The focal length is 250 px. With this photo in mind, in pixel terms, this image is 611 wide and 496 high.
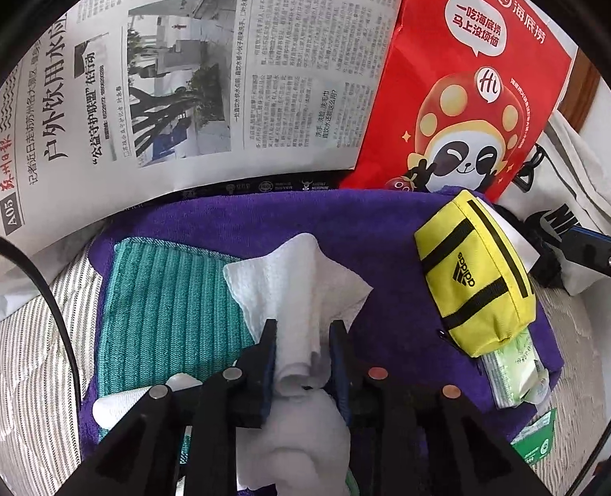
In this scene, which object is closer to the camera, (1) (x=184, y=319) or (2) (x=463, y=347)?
(1) (x=184, y=319)

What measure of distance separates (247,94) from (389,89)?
3.66 inches

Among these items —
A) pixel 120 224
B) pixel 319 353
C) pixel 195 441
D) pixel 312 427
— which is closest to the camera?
pixel 195 441

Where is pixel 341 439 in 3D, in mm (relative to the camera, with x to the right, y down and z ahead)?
(14, 72, 71)

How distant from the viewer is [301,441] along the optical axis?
0.07m

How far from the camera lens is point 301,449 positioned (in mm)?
66

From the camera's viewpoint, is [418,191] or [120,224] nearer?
[120,224]

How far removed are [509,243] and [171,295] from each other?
0.20 meters

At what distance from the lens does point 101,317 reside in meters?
0.08

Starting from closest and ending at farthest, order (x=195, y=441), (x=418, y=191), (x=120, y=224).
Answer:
(x=195, y=441)
(x=120, y=224)
(x=418, y=191)

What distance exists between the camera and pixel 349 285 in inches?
5.38

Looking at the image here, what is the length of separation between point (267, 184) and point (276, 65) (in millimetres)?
85

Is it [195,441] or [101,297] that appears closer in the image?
[195,441]

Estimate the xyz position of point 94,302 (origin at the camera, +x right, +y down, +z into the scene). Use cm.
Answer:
(-15.9, 3.8, 13.1)

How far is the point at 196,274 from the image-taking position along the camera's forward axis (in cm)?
12.1

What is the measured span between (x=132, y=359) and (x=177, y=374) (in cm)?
2.3

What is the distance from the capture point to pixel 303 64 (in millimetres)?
113

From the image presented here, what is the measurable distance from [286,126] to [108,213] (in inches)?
4.80

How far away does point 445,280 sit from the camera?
15.5cm

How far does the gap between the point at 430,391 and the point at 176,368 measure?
10.2 cm

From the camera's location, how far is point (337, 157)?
0.562 ft

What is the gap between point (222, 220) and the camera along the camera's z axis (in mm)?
153

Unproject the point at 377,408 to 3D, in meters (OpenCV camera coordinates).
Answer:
(0.023, 0.051, 0.064)
